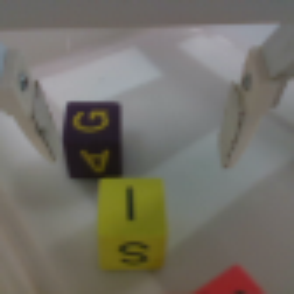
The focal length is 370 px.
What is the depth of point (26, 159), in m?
0.242
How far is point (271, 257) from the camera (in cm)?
20.2
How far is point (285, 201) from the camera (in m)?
0.228
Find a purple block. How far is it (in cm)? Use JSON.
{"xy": [92, 131], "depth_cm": 21.4}
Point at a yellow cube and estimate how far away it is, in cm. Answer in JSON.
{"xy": [131, 218], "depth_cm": 17.6}
